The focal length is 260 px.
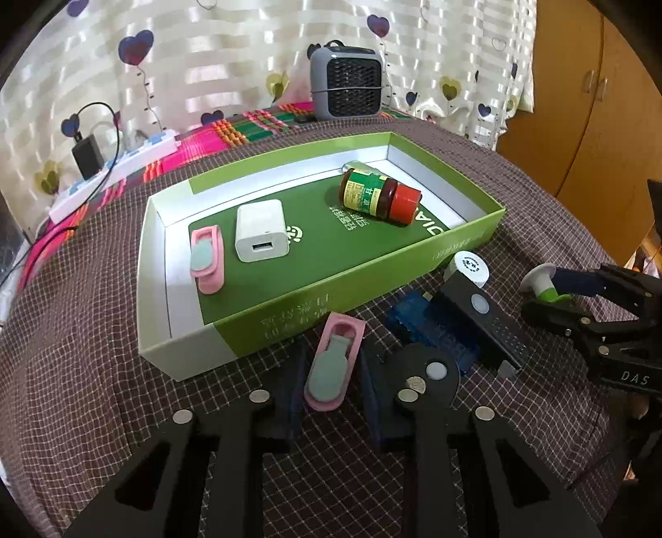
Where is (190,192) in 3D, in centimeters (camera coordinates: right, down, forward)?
(-11.4, -7.2, 17.5)

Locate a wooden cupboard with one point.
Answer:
(599, 123)

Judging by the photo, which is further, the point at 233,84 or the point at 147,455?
the point at 233,84

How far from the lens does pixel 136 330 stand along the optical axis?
0.410 ft

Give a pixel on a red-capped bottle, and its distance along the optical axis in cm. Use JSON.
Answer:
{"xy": [379, 194], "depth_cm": 16.4}

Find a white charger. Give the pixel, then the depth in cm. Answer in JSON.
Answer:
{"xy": [261, 236], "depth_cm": 14.4}

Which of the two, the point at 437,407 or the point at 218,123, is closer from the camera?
the point at 437,407

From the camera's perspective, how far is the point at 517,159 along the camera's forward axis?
68.0 cm

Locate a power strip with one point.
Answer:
[116, 177]

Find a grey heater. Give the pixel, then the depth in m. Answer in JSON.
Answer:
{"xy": [345, 84], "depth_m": 0.286}

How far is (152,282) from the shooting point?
12.3 cm

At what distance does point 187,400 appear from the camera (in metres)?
0.104

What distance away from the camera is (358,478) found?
0.087 metres

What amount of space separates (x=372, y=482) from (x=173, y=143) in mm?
441

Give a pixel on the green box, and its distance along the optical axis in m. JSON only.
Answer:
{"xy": [455, 244], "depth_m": 0.144}

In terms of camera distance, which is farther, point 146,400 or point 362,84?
point 362,84

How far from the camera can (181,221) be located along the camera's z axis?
18.7 cm

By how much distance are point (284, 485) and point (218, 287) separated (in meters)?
0.114

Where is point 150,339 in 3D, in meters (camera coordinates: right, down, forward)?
(-0.082, 0.026, 0.093)

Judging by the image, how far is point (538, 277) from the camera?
0.136m

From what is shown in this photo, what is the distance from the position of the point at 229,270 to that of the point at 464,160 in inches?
12.56

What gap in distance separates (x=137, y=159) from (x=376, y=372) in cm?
41.2

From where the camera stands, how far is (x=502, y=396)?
0.107 m
